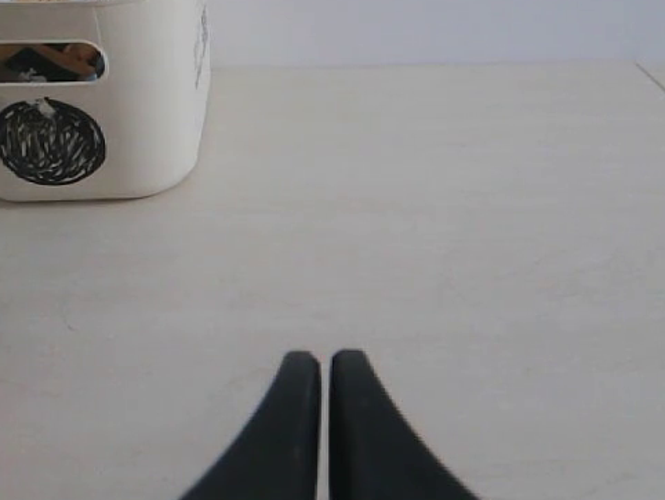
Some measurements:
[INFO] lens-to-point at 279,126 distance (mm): 569
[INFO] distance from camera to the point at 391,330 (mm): 376
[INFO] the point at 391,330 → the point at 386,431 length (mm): 288
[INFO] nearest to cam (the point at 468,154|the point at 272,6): point at 468,154
